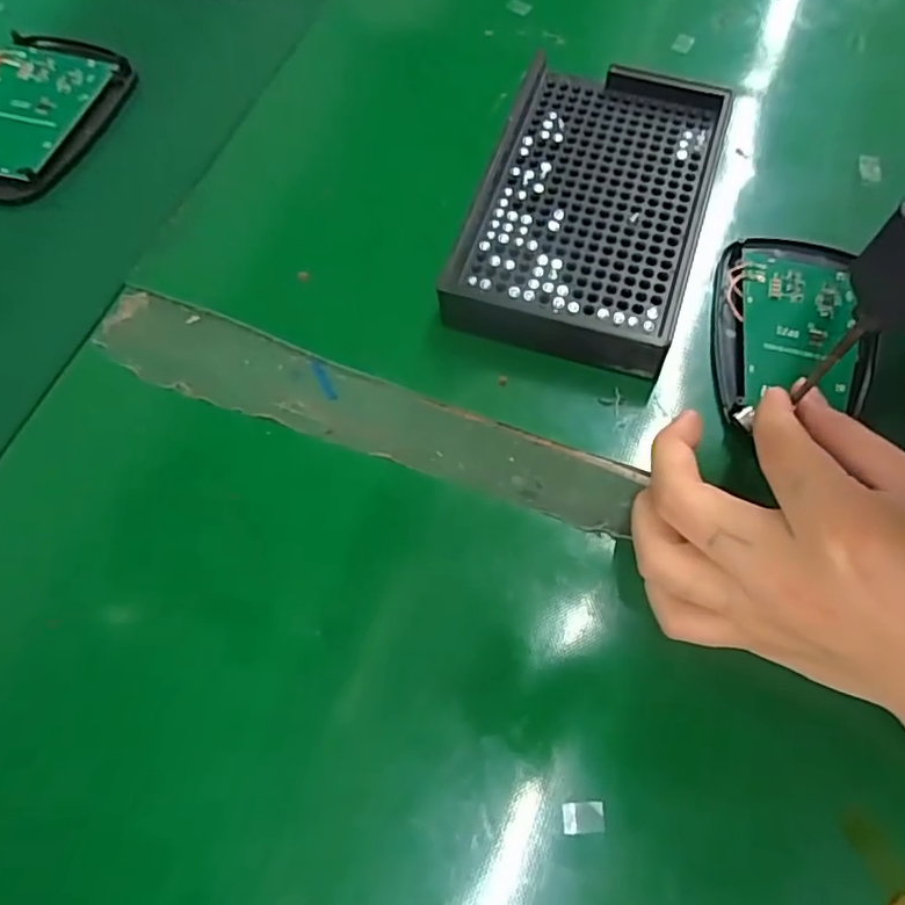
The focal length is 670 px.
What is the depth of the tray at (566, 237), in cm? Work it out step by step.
Edges: (624, 67), (547, 354)
Real span ≈ 12.4 cm
Apparent span = √((624 - 547)² + (354 - 67)²) = 297 px
Distance from the camera = focal length · real span / apparent span = 670 · 12.4 / 297 = 28.0 cm
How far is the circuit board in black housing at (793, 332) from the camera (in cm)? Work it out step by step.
Edges: (748, 238), (748, 428)
Real span ≈ 7.6 cm
Apparent span = 428 - 238 = 190 px
Distance from the camera = focal length · real span / apparent span = 670 · 7.6 / 190 = 26.8 cm
